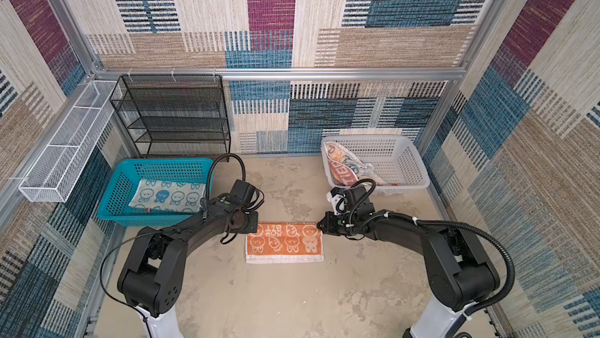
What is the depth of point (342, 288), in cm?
87.7
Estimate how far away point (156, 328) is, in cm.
54.9
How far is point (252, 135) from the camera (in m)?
1.195
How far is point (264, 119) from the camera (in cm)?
113.9
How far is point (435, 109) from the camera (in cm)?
109.8
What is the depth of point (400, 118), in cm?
114.2
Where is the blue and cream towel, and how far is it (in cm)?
(156, 194), 108.8 cm
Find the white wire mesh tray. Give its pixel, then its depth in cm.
(80, 128), 83.0 cm
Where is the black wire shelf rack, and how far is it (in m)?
(165, 116), 1.115 m
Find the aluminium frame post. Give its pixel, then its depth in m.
(425, 144), 1.203 m
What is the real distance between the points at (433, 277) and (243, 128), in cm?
84.4
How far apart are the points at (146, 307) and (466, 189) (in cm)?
101.9
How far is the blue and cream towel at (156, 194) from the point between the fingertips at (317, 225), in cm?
59.8
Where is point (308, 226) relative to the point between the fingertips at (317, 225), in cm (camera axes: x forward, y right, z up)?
0.1, -3.2, -0.3
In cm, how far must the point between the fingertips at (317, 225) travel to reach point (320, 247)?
7.2
